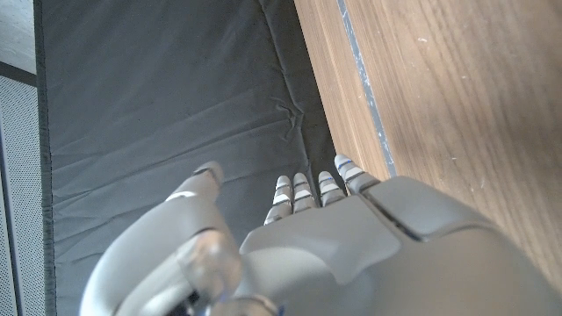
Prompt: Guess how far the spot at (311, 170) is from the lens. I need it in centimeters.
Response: 50.0 centimeters

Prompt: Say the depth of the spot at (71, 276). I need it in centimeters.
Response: 54.4 centimeters

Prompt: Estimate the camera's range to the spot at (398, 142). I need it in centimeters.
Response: 21.0 centimeters

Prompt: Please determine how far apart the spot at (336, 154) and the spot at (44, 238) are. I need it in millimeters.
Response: 843 millimeters

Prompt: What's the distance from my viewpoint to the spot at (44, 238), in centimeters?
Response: 55.6 centimeters

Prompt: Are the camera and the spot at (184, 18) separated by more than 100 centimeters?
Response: no

